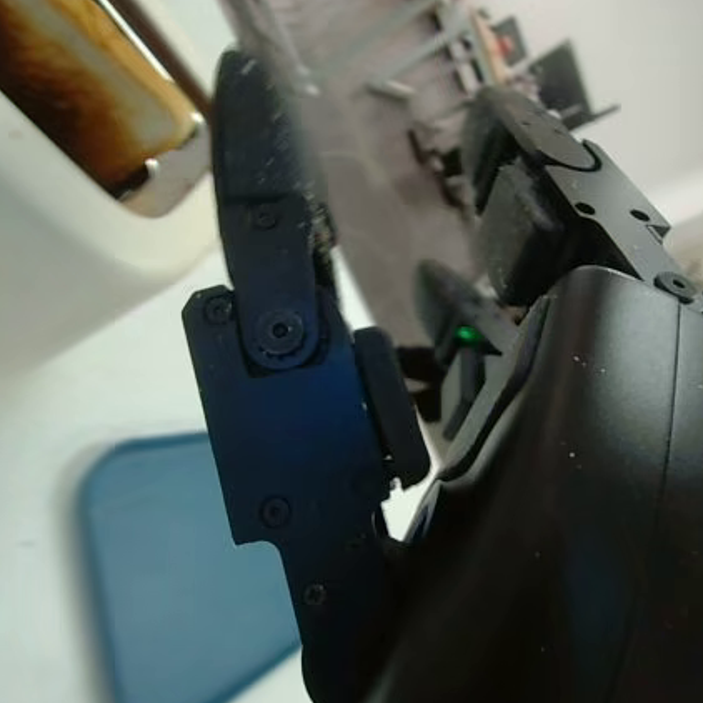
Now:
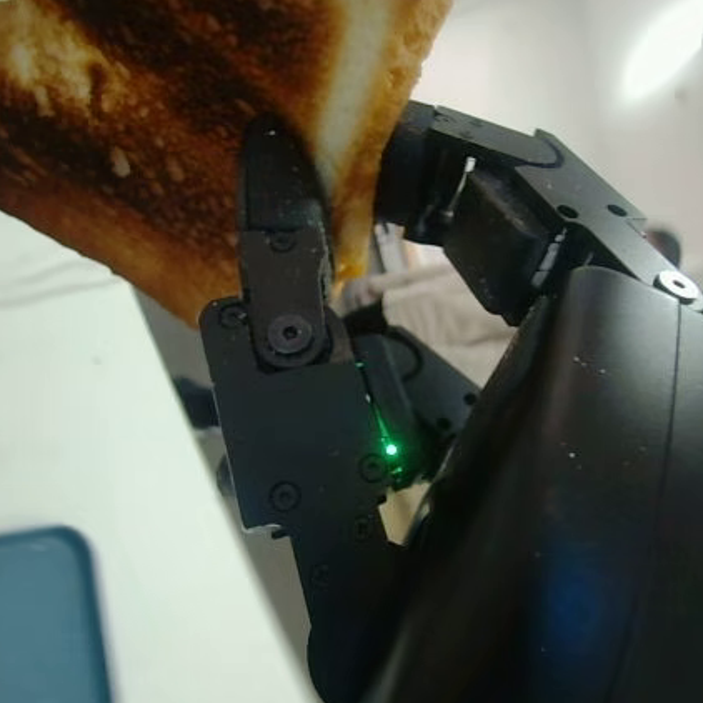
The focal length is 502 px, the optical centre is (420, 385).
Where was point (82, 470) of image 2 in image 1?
hidden
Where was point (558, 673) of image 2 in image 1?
on the gripper
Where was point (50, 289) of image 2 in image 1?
hidden
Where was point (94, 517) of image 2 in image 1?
hidden
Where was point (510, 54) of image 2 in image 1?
out of view
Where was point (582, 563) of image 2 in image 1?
on the gripper
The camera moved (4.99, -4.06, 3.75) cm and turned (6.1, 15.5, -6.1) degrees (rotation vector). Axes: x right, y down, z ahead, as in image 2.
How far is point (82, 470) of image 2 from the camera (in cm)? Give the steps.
In image 1: hidden, so can't triangulate
Depth ≈ 40.9 cm
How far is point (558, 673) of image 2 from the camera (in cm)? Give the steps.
In image 1: it moves with the camera, so can't triangulate
Depth ≈ 5.3 cm
